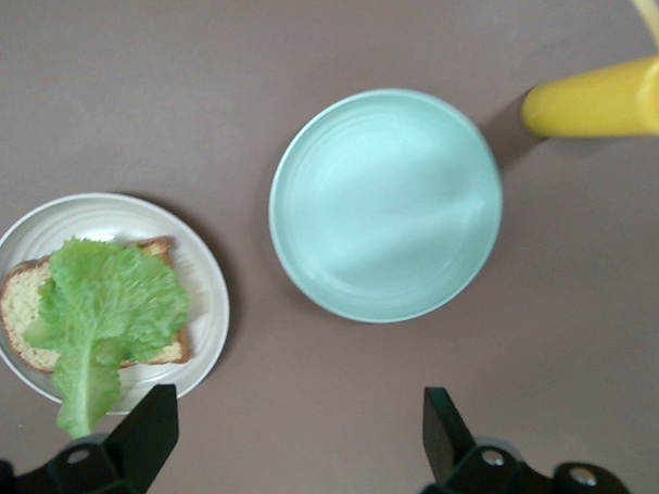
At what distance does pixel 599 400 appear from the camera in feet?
1.469

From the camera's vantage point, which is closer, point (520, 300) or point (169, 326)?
point (169, 326)

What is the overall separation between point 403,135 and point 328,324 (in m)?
0.187

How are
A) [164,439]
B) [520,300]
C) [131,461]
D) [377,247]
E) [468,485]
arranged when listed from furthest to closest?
[520,300]
[377,247]
[164,439]
[131,461]
[468,485]

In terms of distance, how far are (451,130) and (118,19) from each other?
0.937ft

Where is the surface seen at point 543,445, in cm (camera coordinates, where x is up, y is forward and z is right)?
(-21.7, 45.5, 23.4)

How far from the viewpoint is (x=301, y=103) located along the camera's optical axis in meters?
0.357

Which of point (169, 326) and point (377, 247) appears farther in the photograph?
point (377, 247)

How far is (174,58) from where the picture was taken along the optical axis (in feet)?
1.124

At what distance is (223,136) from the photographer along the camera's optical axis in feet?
1.177

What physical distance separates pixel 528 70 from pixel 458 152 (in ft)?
0.316

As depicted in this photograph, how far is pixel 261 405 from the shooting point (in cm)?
41.7

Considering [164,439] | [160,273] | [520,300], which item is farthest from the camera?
[520,300]

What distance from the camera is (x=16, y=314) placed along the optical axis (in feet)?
1.155

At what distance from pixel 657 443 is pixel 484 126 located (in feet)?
1.347

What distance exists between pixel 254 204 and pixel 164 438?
25.6 cm

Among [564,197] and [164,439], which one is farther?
[564,197]

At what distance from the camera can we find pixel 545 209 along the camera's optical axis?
0.395 metres

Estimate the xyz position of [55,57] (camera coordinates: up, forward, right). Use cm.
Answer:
(15.3, 33.6, -22.0)

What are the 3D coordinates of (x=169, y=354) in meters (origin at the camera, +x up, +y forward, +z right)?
(-0.096, 0.377, -0.143)

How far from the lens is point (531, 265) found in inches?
16.02

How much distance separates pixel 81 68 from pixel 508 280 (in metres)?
0.422

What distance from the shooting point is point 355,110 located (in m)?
0.347
